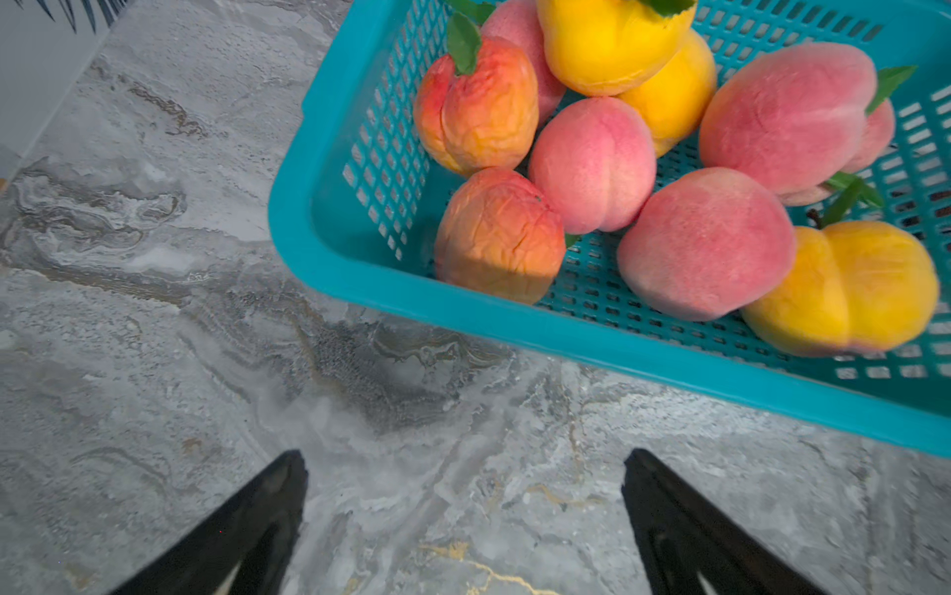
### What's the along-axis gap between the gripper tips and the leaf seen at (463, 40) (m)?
0.140 m

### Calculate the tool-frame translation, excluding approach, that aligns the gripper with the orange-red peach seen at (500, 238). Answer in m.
0.015 m to the right / 0.033 m up

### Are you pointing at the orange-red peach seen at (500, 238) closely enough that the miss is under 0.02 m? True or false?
false

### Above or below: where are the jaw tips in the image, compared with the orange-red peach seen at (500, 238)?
below

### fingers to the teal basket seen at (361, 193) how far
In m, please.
0.118 m

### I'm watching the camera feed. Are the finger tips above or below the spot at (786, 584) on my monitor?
above

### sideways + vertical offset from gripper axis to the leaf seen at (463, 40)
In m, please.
0.002 m to the left / 0.114 m up

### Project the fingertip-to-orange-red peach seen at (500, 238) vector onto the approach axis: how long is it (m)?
0.089 m

